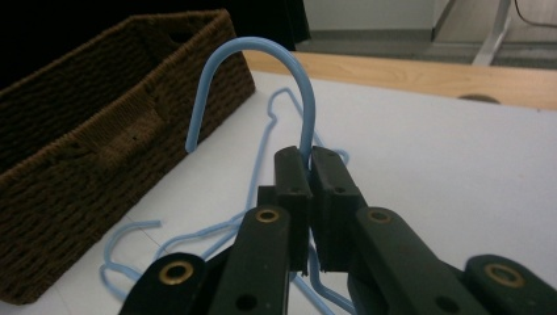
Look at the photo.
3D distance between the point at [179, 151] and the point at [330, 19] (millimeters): 1675
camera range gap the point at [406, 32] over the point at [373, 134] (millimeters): 1258
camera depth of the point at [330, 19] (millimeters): 1744
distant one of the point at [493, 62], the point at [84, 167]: point at [493, 62]
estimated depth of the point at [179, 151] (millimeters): 366
